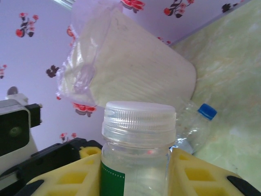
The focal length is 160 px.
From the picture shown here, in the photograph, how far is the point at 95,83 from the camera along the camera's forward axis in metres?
0.335

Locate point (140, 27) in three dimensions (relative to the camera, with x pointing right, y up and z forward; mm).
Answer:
(22, 173, 390)

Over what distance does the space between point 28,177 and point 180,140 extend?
0.254 metres

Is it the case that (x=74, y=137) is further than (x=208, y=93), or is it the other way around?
(x=74, y=137)

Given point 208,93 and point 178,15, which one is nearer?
point 208,93

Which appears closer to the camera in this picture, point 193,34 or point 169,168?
point 169,168

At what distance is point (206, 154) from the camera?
302 millimetres

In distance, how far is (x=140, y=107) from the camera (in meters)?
0.073

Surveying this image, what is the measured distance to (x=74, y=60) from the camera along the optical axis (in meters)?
0.307

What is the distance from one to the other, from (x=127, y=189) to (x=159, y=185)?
16 mm

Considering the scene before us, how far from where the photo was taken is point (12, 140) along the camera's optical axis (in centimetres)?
13.7

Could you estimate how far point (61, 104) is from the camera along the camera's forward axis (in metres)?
0.683

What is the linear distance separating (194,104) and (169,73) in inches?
3.79

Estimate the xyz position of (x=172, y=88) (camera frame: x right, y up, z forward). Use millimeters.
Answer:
(104, 26, 399)

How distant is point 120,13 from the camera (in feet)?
1.178

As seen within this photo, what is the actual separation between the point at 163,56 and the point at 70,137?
1.746ft

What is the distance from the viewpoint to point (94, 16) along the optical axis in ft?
1.014
